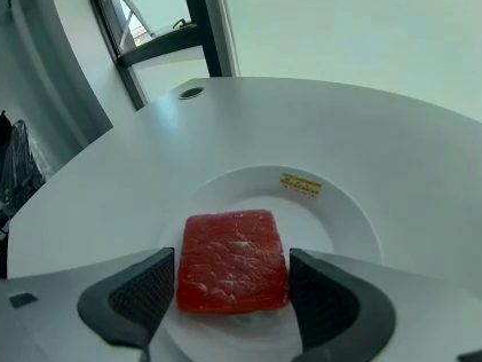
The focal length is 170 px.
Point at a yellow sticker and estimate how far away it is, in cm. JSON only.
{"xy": [300, 186], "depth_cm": 14.1}
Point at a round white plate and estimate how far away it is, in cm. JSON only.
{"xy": [364, 225], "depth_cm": 10.3}
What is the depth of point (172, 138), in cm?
26.4
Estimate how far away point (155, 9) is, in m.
0.879
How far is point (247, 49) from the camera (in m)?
0.676
